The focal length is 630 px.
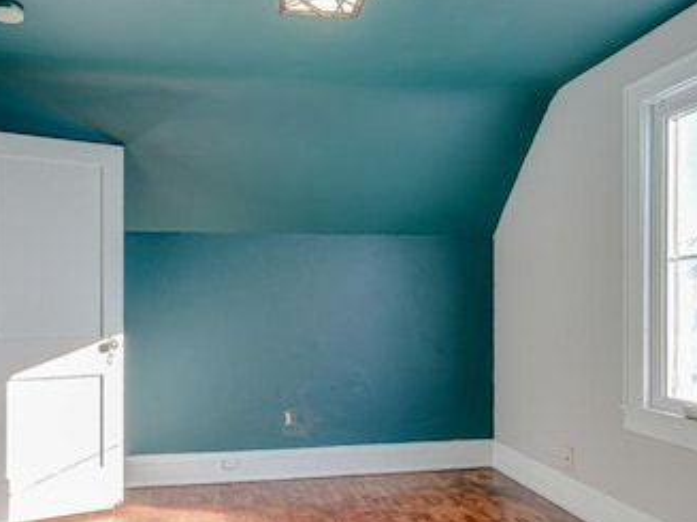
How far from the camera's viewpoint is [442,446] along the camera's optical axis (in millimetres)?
4180

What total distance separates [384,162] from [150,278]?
62.2 inches

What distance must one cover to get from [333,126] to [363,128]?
0.56 feet

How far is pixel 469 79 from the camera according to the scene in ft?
11.0

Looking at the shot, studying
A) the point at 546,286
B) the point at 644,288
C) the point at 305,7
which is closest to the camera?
the point at 305,7

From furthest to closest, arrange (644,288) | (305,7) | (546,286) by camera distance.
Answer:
(546,286), (644,288), (305,7)

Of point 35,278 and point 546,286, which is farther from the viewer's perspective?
point 546,286

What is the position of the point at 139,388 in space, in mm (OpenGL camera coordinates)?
(-1282, -784, -3720)

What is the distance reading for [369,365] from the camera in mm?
4143

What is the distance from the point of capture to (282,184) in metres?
3.78

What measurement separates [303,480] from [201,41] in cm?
260

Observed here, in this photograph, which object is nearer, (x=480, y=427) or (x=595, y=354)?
(x=595, y=354)

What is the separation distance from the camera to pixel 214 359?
3.87 m

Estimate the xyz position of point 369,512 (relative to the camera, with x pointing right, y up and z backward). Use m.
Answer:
(0.11, -1.34, -3.30)

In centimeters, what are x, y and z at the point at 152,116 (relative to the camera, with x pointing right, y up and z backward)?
(-105, 76, -334)

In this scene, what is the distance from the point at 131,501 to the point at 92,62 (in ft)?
7.61

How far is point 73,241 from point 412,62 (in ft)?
6.22

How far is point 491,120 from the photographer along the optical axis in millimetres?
3683

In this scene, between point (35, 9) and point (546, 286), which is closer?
point (35, 9)

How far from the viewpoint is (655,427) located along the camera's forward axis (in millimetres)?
2765

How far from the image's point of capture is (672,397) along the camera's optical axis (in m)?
2.76

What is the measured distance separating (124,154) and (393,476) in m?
2.55

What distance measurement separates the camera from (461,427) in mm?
4231
